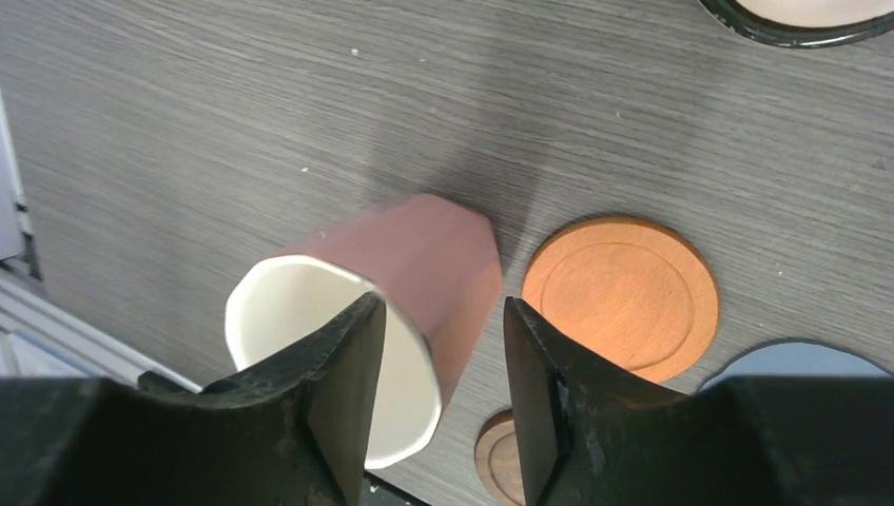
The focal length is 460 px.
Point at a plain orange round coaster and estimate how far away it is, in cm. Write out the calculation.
Position in the image: (619, 285)
Endpoints: (548, 240), (712, 339)
Size in the image = sqrt((712 - 548)**2 + (339 - 240)**2) = 192 px
Real size ~ 8.6 cm
Depth = focal length * real size / size in the image = 460 * 8.6 / 192 = 20.6 cm
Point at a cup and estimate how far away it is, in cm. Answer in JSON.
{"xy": [411, 250], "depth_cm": 15.6}
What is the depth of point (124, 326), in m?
0.392
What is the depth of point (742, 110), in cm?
17.6
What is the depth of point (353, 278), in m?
0.131
